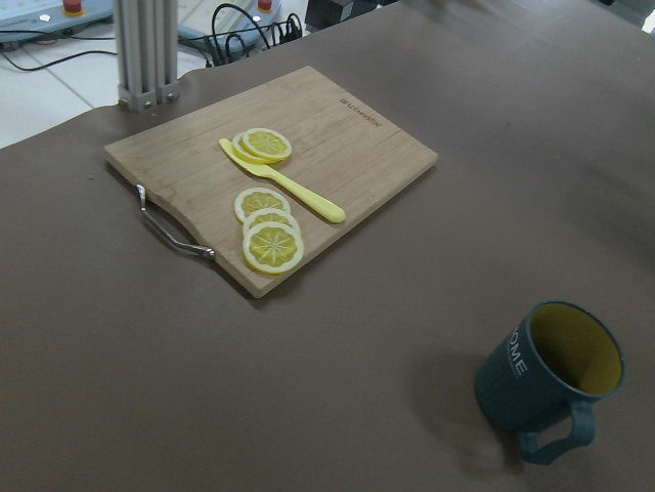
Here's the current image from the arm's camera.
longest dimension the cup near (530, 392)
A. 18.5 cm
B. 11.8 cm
B

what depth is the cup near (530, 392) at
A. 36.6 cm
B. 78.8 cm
A

